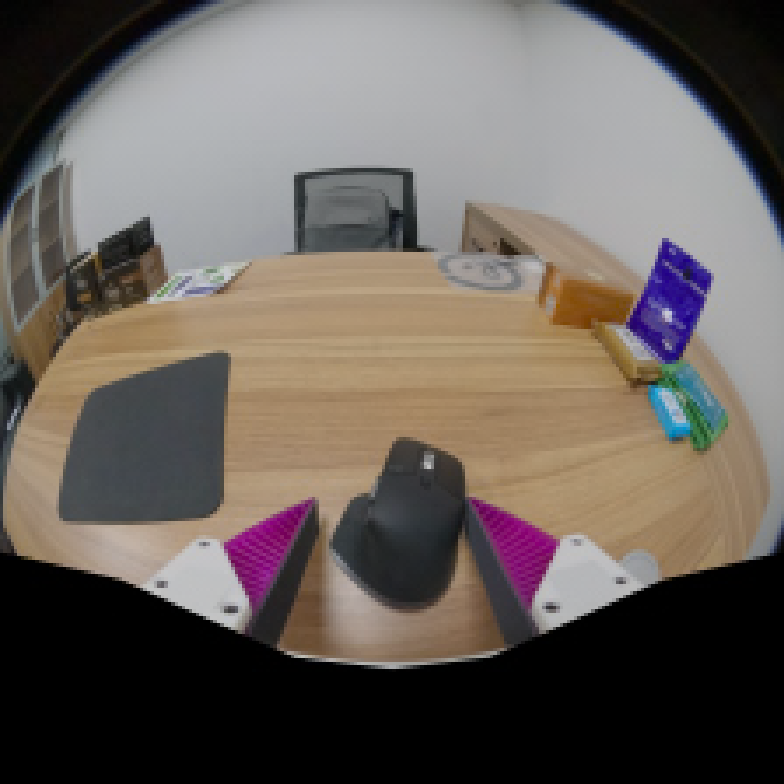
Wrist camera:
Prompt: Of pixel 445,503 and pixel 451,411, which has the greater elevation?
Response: pixel 445,503

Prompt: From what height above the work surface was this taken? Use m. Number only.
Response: 0.207

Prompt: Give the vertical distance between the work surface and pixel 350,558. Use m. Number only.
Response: 0.019

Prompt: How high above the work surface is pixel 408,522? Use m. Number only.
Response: 0.048

